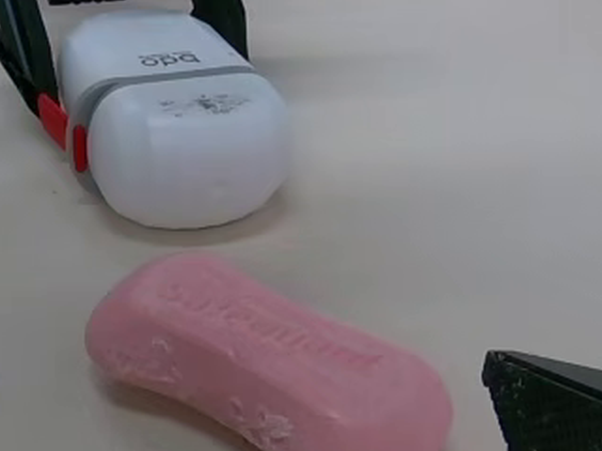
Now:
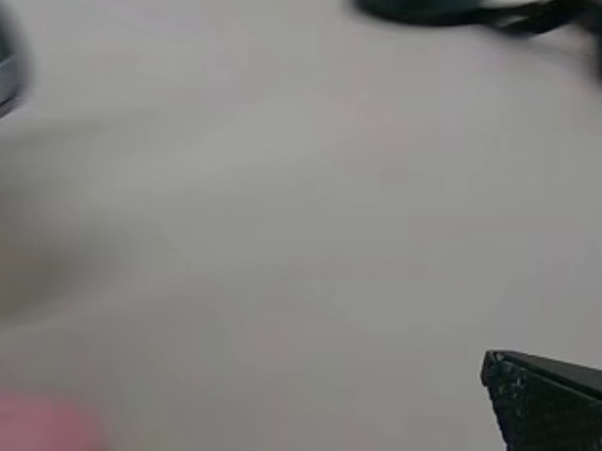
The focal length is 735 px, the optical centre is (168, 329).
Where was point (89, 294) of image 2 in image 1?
[414, 244]
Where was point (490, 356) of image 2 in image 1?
on the gripper
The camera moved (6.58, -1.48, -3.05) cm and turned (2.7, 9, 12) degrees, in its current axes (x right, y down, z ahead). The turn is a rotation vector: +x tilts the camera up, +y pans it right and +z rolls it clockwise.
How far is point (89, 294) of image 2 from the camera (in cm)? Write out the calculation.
Match in image 1: (414, 244)
Lens distortion: small
Corrected for the turn = (414, 244) rotated by (-2.7, -9, -12) degrees = (273, 246)
Parallax in x = 273 − 89 = 184 px
Pixels from centre = 273 − 168 = 105 px
Depth = (focal length × move right − pixels from centre × move ahead) / parallax = (735 × 6.58 − 105 × (-3.05)) / 184 = (4836.3 − (-320.25)) / 184 = 5156.55 / 184 = 28.0 cm
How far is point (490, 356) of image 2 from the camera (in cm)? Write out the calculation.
Match in image 1: it moves with the camera, so can't triangulate
Depth by eye ≈ 10.0 cm
